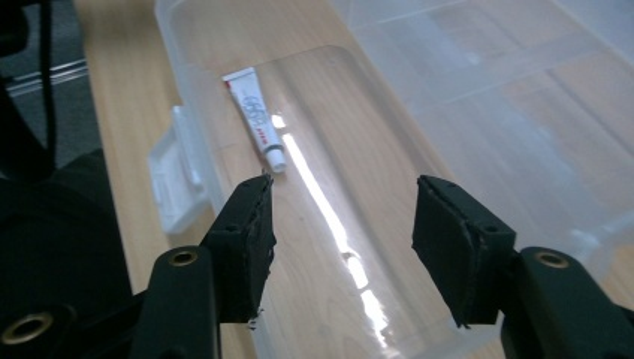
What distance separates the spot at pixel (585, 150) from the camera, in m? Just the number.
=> 0.316
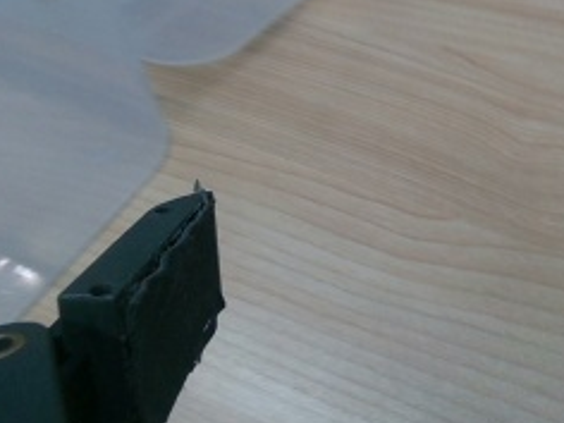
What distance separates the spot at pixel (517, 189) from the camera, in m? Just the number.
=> 0.183
